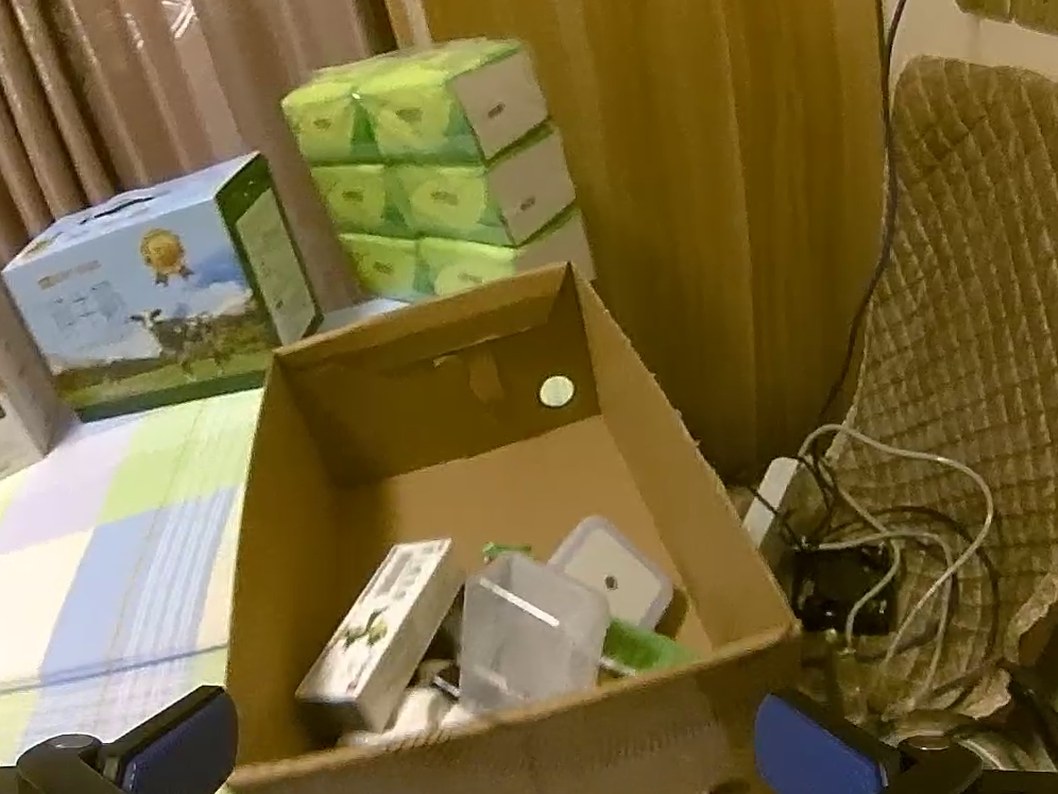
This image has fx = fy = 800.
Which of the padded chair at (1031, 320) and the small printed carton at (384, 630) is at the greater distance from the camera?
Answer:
As for the padded chair at (1031, 320) and the small printed carton at (384, 630), the farther away is the padded chair.
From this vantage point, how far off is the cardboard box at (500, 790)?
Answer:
The cardboard box at (500, 790) sits 11.2 inches from the camera.
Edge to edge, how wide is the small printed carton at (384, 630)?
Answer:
To grasp the small printed carton at (384, 630), the gripper must open about 1.7 inches.
